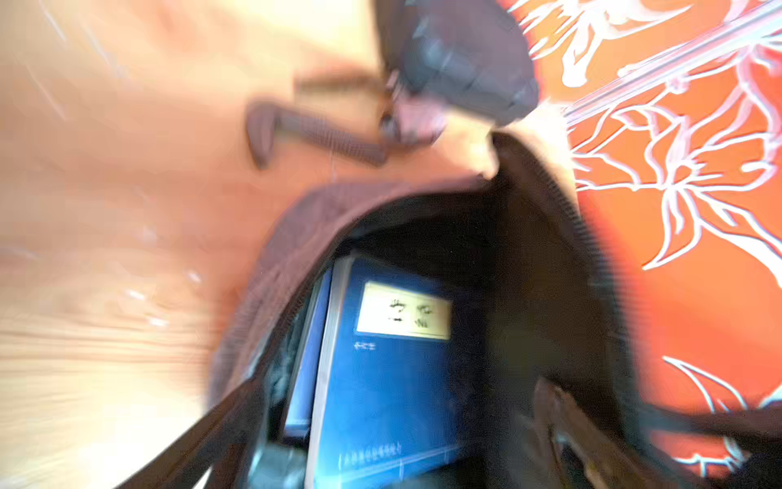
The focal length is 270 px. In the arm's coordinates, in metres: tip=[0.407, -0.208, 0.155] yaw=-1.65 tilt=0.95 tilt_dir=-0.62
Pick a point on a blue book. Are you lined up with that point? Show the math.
Blue book: at (376, 364)
Spot straight below the gripper: (311, 370)
Offset right in the image ≈ 0.041 m
Offset up in the image ≈ 0.001 m
Image right, in the arm's axes = (cos(yaw), sin(yaw)) = (cos(-1.65), sin(-1.65)) = (-0.079, -0.997)
Image up, in the arm's axes = (-sin(yaw), cos(yaw)) = (0.997, -0.079)
Move = offset right × image right + offset up × image up = 0.041 × (-0.079, -0.997) + 0.001 × (0.997, -0.079) = (-0.002, -0.041) m
Target = tip + move = (0.407, -0.208) + (-0.002, -0.041) = (0.405, -0.249) m
Length of the move = √((-0.002)² + (-0.041)²) = 0.041 m
Lined up (within 0.02 m)? 0.041 ≥ 0.02, so no
